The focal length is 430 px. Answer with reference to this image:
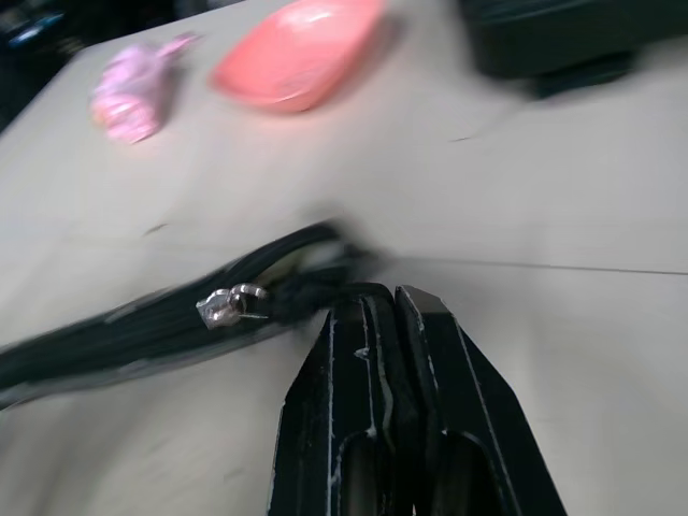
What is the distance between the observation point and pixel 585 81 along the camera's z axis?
247mm

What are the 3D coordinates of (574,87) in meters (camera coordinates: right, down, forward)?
(0.142, -0.104, 0.253)

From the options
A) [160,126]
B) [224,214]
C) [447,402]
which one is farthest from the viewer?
[160,126]

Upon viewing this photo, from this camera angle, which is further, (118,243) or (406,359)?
(118,243)

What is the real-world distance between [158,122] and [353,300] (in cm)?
43.2

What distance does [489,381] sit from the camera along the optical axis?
6.4cm

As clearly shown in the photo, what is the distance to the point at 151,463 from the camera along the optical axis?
0.220 metres

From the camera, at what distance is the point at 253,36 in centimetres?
40.8

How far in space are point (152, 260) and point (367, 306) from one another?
285mm

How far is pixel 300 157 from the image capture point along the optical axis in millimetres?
328

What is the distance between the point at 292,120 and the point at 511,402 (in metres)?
0.333

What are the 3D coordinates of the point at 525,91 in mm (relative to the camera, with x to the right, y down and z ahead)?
(122, -110, 275)

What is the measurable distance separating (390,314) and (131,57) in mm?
498

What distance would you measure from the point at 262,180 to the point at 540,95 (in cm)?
20.1

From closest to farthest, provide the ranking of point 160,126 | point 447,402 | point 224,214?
point 447,402
point 224,214
point 160,126

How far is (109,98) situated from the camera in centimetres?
41.4

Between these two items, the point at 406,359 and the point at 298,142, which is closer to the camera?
the point at 406,359

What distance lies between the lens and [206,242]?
1.025 feet

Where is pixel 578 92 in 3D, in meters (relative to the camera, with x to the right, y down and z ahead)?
(0.148, -0.102, 0.258)

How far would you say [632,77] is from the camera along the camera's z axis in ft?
0.816

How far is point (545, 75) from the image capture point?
0.250 meters

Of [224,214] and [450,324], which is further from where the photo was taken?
[224,214]

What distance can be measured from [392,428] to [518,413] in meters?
0.018
